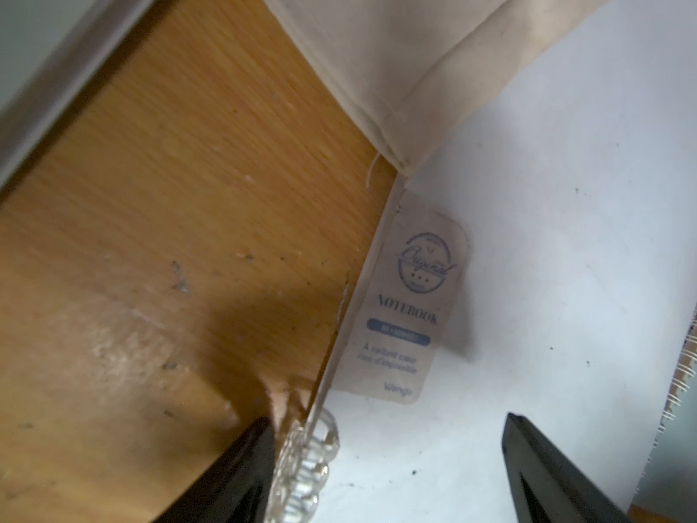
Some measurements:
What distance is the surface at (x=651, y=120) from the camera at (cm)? 11.7 cm
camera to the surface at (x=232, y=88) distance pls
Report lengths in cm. 8.2 cm
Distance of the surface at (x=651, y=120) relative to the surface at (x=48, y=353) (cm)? 22.9 cm
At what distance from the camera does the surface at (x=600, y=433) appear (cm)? 13.9 cm
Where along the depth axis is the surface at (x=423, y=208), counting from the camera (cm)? 9.7 cm
